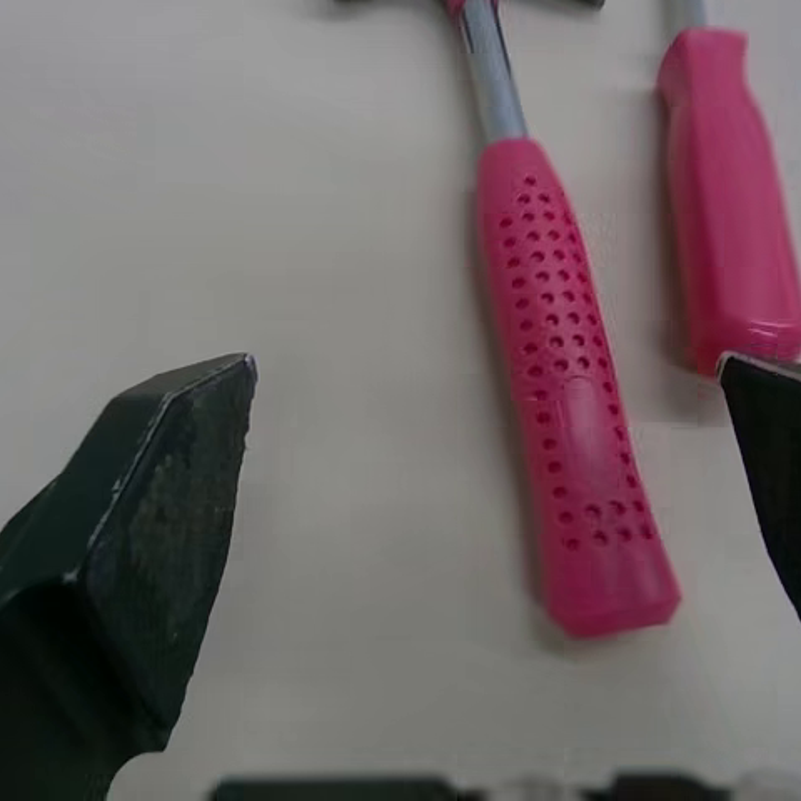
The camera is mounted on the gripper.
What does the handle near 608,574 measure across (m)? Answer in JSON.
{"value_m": 0.021}

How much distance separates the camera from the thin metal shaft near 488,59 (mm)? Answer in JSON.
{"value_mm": 164}

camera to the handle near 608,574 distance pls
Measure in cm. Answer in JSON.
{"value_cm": 11.2}

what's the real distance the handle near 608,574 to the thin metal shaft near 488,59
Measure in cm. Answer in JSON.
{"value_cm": 12.9}

